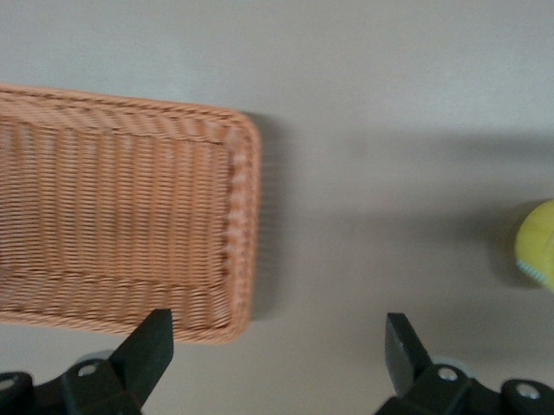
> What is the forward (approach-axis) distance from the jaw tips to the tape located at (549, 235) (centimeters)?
21.3 centimeters.
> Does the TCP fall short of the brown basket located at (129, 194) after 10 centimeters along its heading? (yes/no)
Yes.
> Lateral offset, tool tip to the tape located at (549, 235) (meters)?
Right: 0.269 meters.
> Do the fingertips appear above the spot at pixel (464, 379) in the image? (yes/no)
Yes.
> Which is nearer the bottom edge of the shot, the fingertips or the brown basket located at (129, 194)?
The fingertips.
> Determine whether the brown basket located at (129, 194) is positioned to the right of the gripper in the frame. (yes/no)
No.
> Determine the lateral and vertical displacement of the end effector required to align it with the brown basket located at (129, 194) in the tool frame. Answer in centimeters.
Left: 18.6 centimeters, up: 4.0 centimeters.
